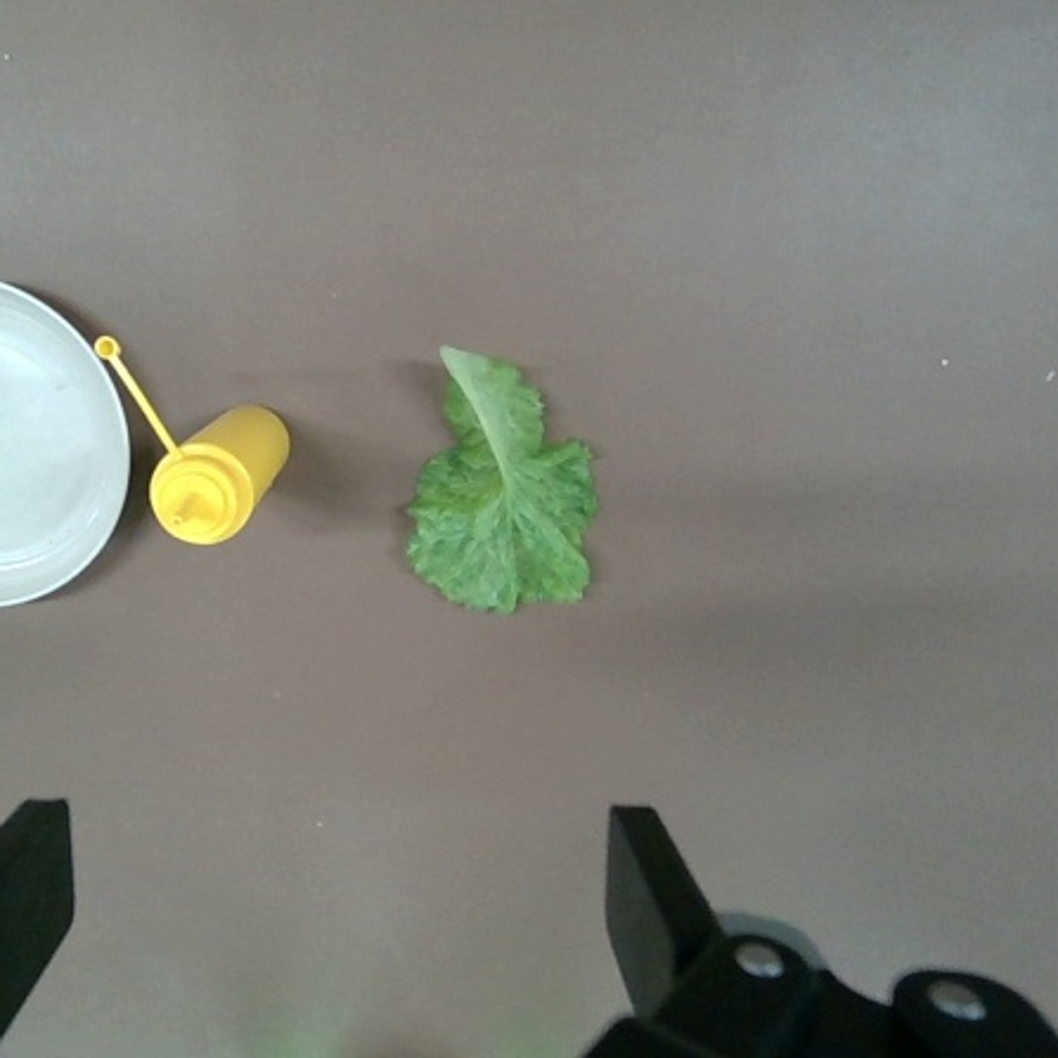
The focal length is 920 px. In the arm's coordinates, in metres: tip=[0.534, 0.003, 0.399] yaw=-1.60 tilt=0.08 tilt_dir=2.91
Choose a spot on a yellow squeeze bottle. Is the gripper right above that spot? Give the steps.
Yellow squeeze bottle: pixel (209, 479)
Spot straight below the gripper: (393, 465)
Gap right in the image ≈ -0.079 m
Gap up in the image ≈ 0.020 m
Image right, in the arm's axes = (cos(yaw), sin(yaw)) = (cos(-1.60), sin(-1.60)) = (-0.029, -1.000)
Image up, in the arm's axes = (-sin(yaw), cos(yaw)) = (1.000, -0.029)
Move = gap right * image right + gap up * image up = -0.079 * (-0.029, -1.000) + 0.020 * (1.000, -0.029) = (0.022, 0.078) m
Goal = tip + move = (0.534, 0.003) + (0.022, 0.078) = (0.556, 0.081) m
Distance to move = sqrt(0.022^2 + 0.078^2) = 0.081 m
Lined up (within 0.02 m)? 0.081 >= 0.02, so no
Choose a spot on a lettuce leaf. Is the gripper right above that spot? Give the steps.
Lettuce leaf: pixel (505, 502)
Spot straight below the gripper: (393, 465)
Gap right in the image ≈ 0.065 m
Gap up in the image ≈ -0.019 m
Image right, in the arm's axes = (cos(yaw), sin(yaw)) = (cos(-1.60), sin(-1.60)) = (-0.029, -1.000)
Image up, in the arm's axes = (-sin(yaw), cos(yaw)) = (1.000, -0.029)
Move = gap right * image right + gap up * image up = 0.065 * (-0.029, -1.000) + (-0.019) * (1.000, -0.029) = (-0.021, -0.064) m
Goal = tip + move = (0.534, 0.003) + (-0.021, -0.064) = (0.513, -0.061) m
Distance to move = sqrt((-0.021)^2 + (-0.064)^2) = 0.067 m
Lined up (within 0.02 m)? 0.067 >= 0.02, so no
